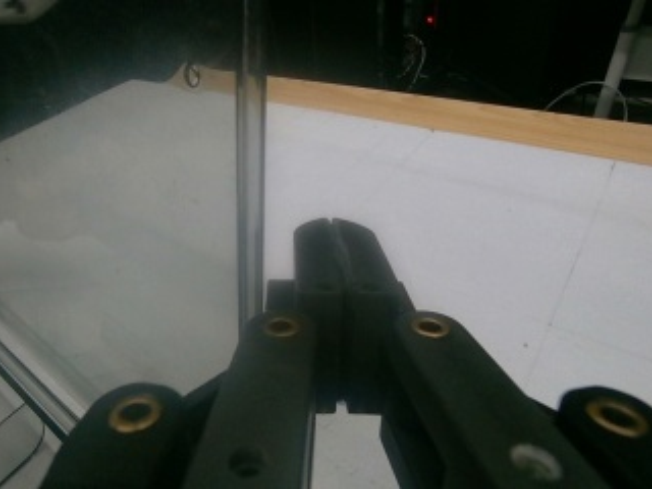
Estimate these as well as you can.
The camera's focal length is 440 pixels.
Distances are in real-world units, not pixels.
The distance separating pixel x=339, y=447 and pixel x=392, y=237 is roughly 0.126 meters.
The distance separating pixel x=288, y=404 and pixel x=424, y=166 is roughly 0.277 meters.
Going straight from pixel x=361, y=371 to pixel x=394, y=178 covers 0.239 meters.
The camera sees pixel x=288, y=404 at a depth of 0.056 meters.
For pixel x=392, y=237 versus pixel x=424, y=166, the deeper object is pixel x=424, y=166.
